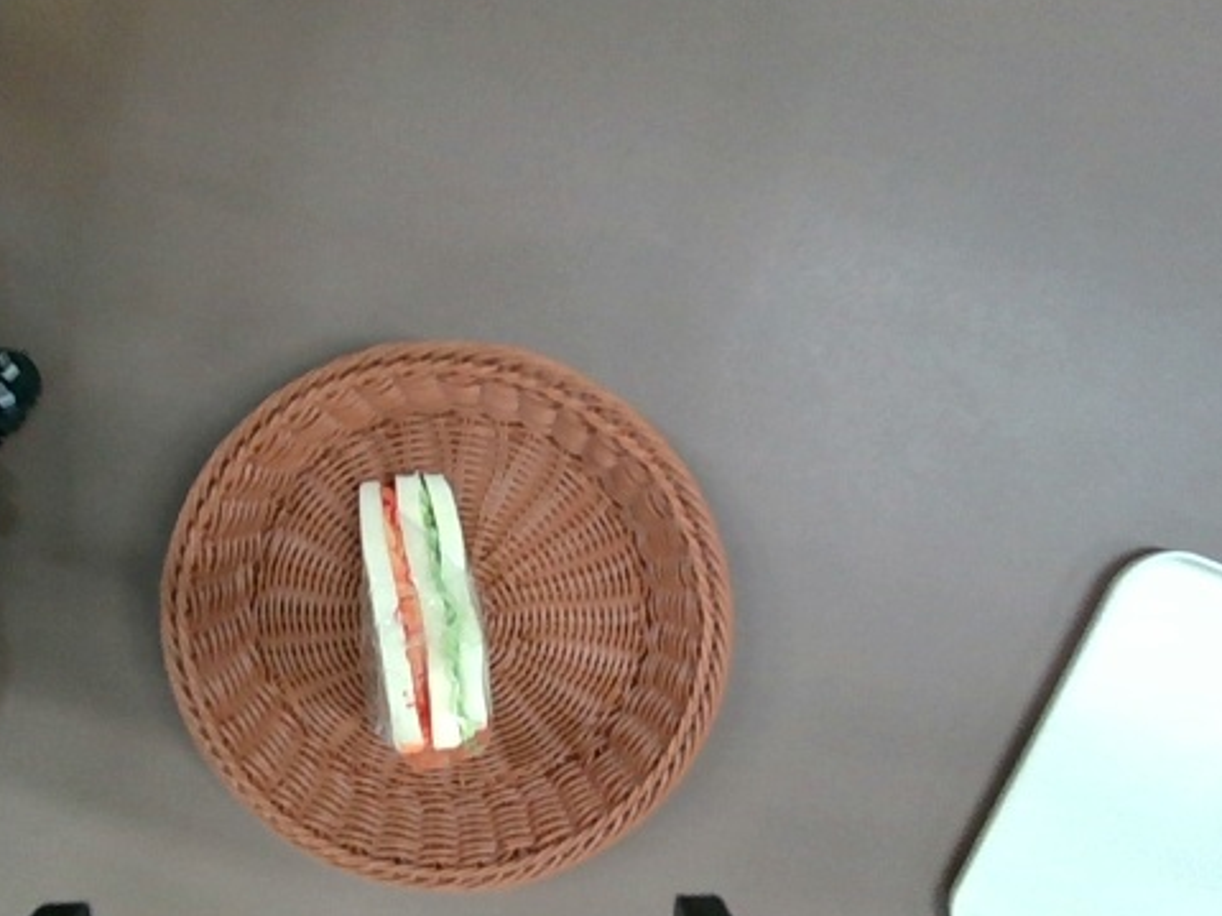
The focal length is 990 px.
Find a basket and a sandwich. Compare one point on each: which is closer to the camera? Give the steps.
Basket: at (636, 598), depth ≈ 54.9 cm
Sandwich: at (422, 613), depth ≈ 47.4 cm
Compare the depths: 47.4 < 54.9
Closer: sandwich
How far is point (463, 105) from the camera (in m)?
0.502
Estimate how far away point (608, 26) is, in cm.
49.3
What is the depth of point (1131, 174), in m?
0.507
